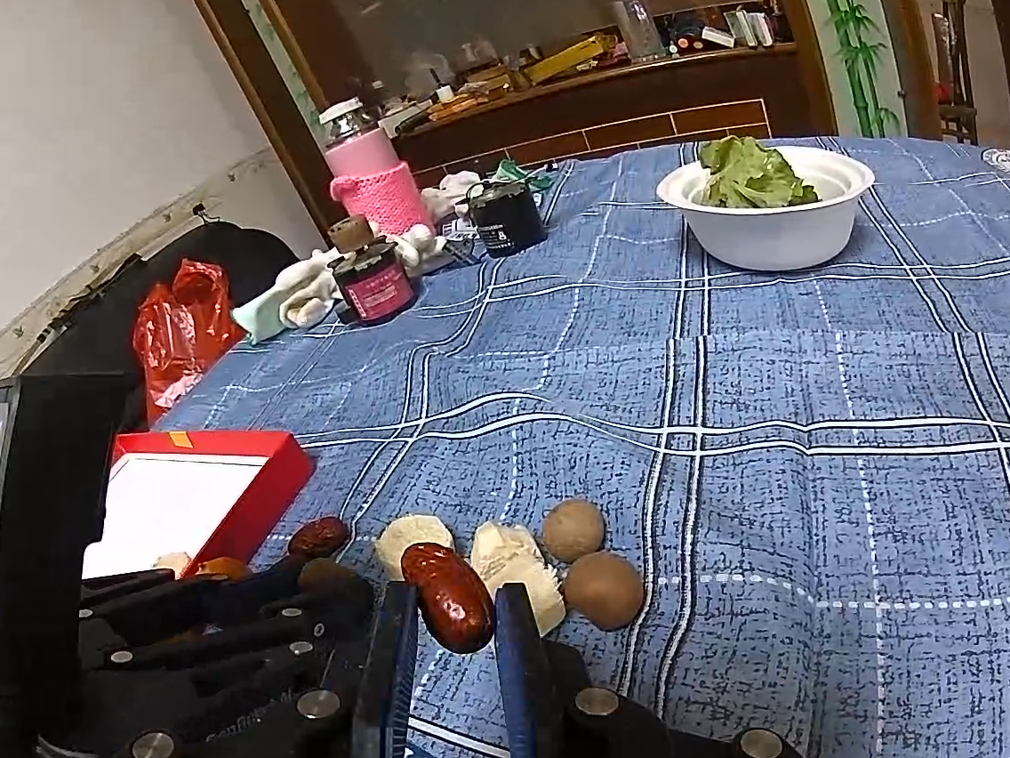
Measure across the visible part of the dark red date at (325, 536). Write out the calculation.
Real span ~ 3.1 cm
Edge pixels: (287, 550), (349, 529)
Apparent span = sqrt((349 - 287)**2 + (550 - 529)**2) = 65 px
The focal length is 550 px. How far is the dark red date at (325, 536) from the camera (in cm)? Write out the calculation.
Depth = focal length * real span / apparent span = 550 * 3.1 / 65 = 26.2 cm
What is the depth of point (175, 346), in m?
0.95
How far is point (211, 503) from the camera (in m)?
0.33
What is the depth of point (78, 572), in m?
0.10
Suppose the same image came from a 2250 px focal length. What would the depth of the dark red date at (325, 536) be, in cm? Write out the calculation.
Depth = focal length * real span / apparent span = 2250 * 3.1 / 65 = 107.3 cm
